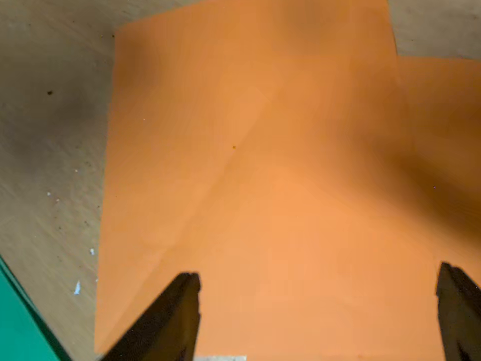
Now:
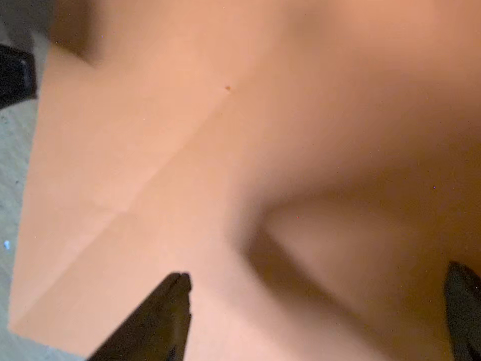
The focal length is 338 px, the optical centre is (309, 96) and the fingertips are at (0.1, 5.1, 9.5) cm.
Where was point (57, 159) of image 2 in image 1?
[125, 187]
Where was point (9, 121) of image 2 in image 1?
[91, 165]
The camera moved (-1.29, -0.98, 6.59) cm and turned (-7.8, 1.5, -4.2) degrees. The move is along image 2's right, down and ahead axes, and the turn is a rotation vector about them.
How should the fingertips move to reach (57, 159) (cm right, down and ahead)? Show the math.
In image 1: (125, 187)
Lens distortion: small
Corrected for the turn = (125, 187) rotated by (7.8, -1.5, 4.2) degrees = (114, 126)
Disparity in x = 114 - 57 = 57 px
Pixels from centre = 114 - 309 = -195 px
Depth = (focal length * move right - pixels from centre * move ahead) / disparity = (338 * (-1.29) - (-195) * 6.59) / 57 = (-436.02 - (-1285.05)) / 57 = 849.03 / 57 = 14.9 cm
Right of the camera: about -11.2 cm
Down from the camera: about 2.6 cm
From the fingertips = (right, down, depth) - fingertips = (-11.2, 2.6, 14.9) - (0.1, 5.1, 9.5) = (-11.3, -2.5, 5.4) cm
Between the fingers? no
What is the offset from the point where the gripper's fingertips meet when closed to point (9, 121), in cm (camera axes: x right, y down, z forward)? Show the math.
In image 1: (91, 165)
Lens distortion: small
Corrected for the turn = (91, 165) rotated by (7.8, -1.5, 4.2) degrees = (79, 103)
Disparity in x = 79 - 9 = 70 px
Pixels from centre = 79 - 309 = -230 px
Depth = (focal length * move right - pixels from centre * move ahead) / disparity = (338 * (-1.29) - (-230) * 6.59) / 70 = (-436.02 - (-1515.7)) / 70 = 1079.68 / 70 = 15.4 cm
Right of the camera = (x - centre x) * depth / focal length = (9 - 309) * 15.4 / 338 = -13.7 cm
Down from the camera = (y - centre y) * depth / focal length = (121 - 96) * 15.4 / 338 = 1.1 cm
From the fingertips = (right, down, depth) - fingertips = (-13.7, 1.1, 15.4) - (0.1, 5.1, 9.5) = (-13.8, -4.0, 5.9) cm
Between the fingers? no
